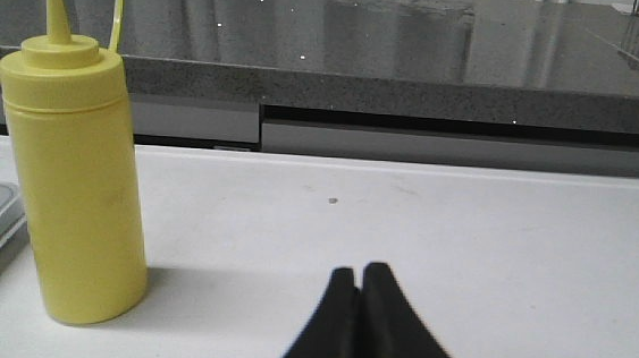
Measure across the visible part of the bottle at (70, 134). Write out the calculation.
Physical span ≈ 18.7 cm
Opposite edges: (64, 10), (80, 323)
Span in pixels = sqrt((80 - 64)^2 + (323 - 10)^2) = 313 px
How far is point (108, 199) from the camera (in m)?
0.320
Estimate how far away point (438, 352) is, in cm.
8.1
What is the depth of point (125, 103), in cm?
32.3
